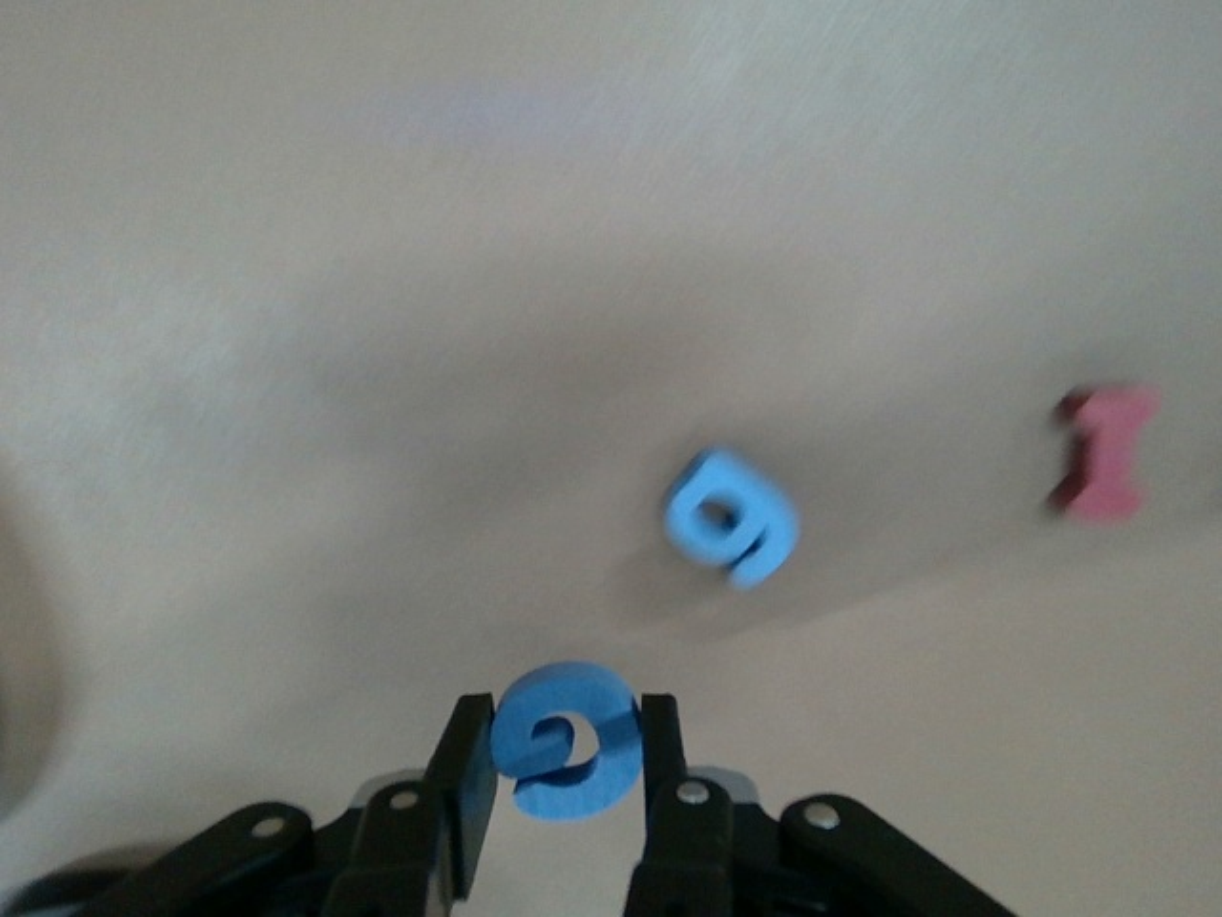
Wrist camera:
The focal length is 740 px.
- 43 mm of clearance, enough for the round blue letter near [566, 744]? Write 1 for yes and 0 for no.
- 1
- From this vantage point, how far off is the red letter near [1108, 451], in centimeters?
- approx. 17.3 cm
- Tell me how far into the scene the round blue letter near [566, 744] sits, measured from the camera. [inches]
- approx. 5.7 in
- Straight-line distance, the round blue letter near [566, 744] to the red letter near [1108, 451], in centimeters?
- approx. 14.1 cm
